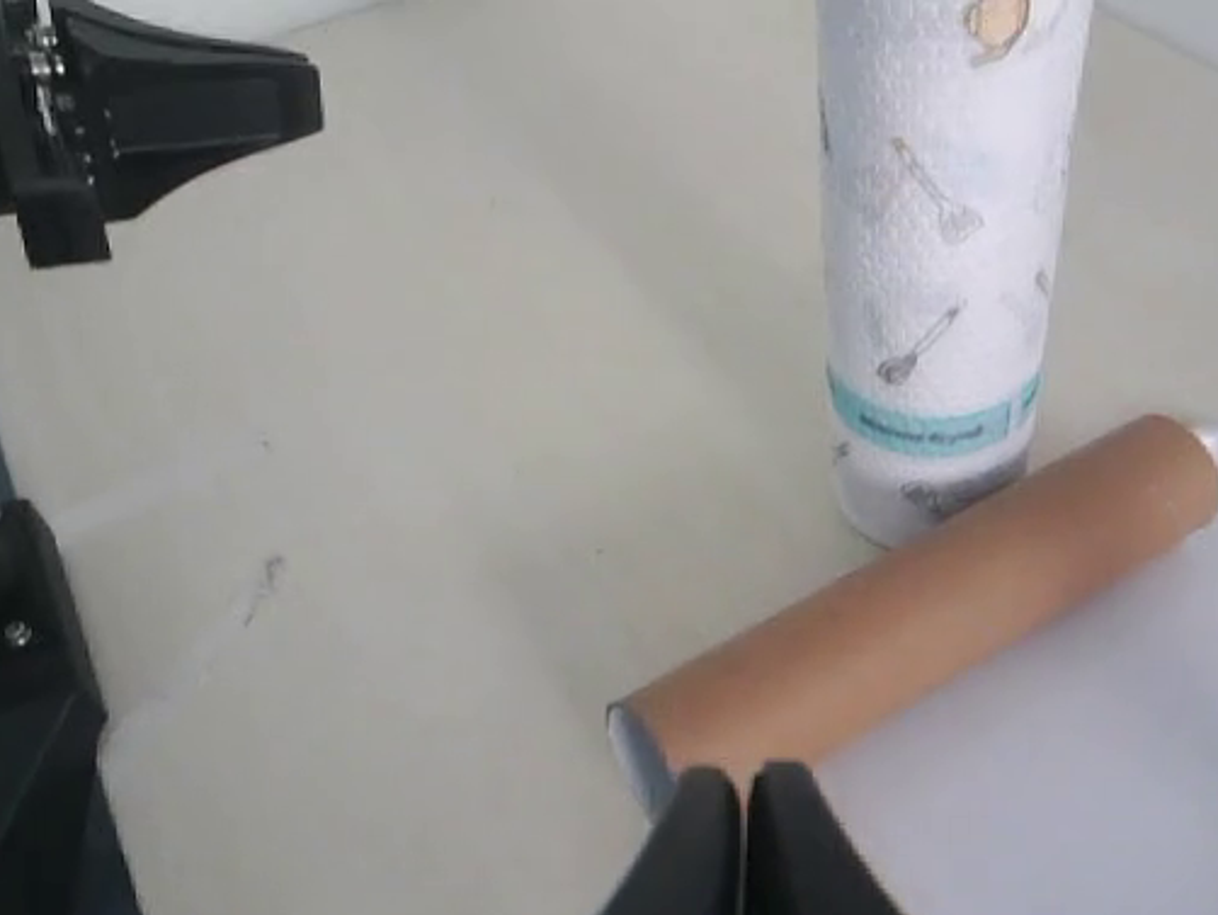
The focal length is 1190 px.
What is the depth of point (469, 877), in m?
0.406
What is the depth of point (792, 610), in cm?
42.4
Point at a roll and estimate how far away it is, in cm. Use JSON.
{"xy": [952, 222], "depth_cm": 37.5}
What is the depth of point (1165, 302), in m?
0.600
